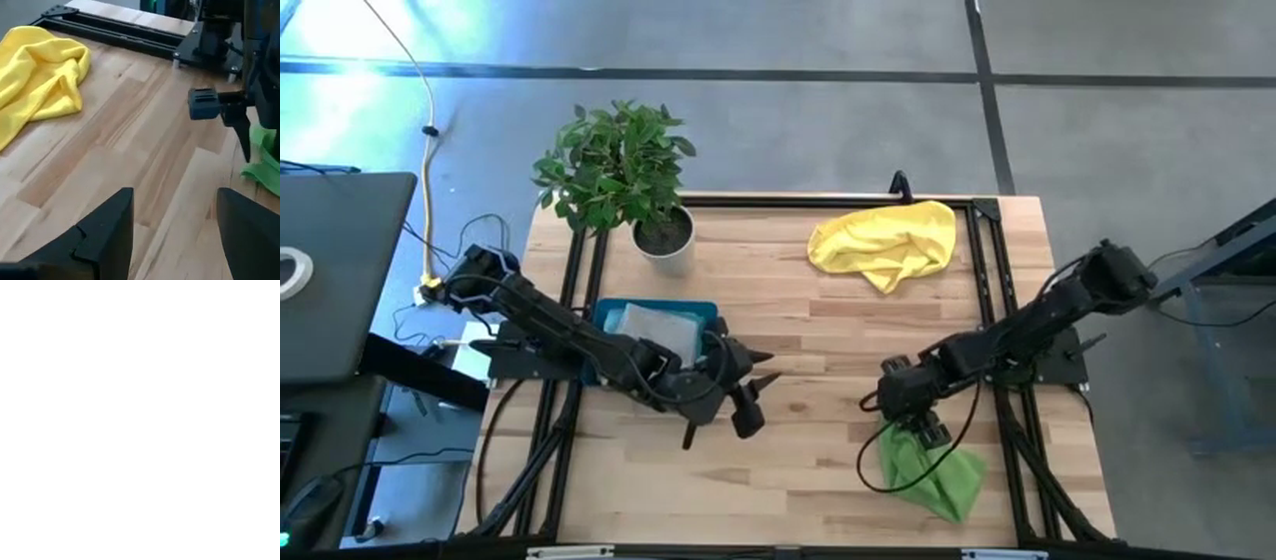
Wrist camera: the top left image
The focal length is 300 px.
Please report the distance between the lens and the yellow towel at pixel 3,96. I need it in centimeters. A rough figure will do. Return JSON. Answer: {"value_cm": 46}
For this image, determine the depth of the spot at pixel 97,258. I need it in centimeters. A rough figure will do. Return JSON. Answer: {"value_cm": 6}
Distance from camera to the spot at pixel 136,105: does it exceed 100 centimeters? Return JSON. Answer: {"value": false}
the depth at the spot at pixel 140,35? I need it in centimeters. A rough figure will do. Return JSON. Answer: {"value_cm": 65}
